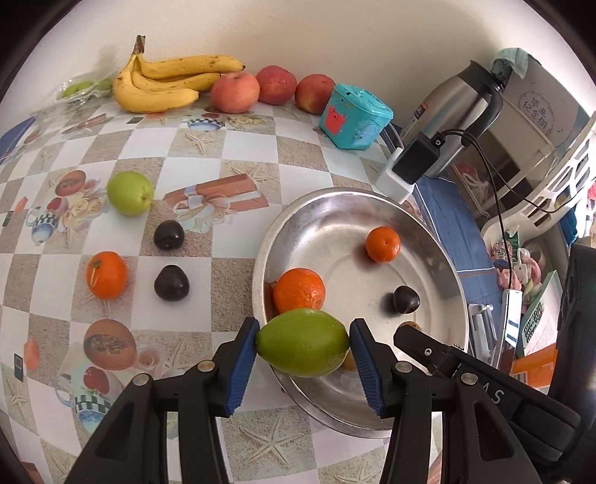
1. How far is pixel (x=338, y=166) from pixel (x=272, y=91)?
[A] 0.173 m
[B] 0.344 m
A
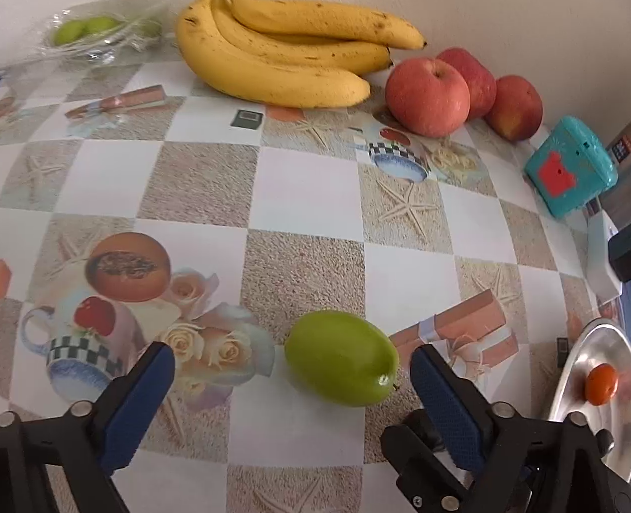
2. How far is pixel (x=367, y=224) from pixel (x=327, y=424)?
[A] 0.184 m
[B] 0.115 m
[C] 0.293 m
B
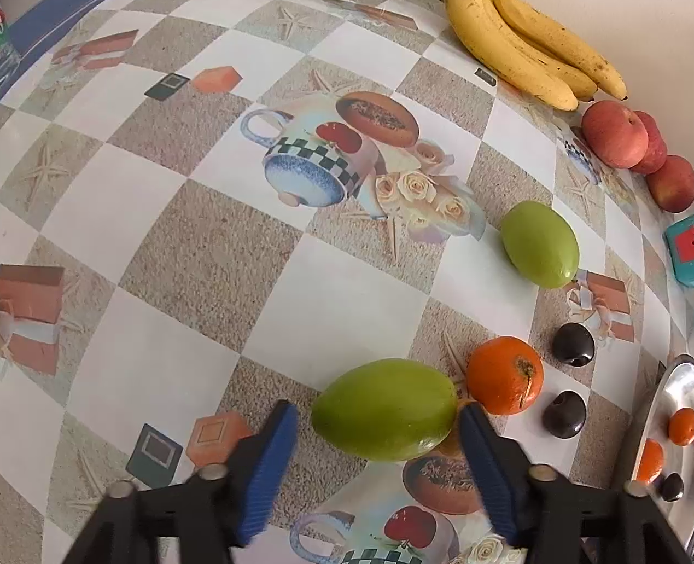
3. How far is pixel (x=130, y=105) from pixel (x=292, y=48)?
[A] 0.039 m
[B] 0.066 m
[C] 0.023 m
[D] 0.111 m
D
